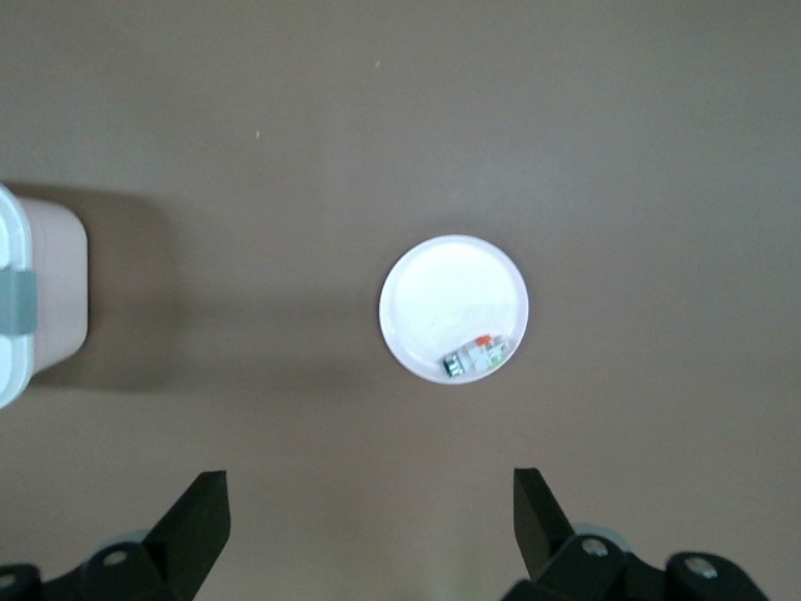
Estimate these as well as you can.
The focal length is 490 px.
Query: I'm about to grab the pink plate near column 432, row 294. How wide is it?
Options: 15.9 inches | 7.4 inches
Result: 7.4 inches
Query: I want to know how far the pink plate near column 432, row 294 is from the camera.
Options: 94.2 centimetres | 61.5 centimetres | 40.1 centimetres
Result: 61.5 centimetres
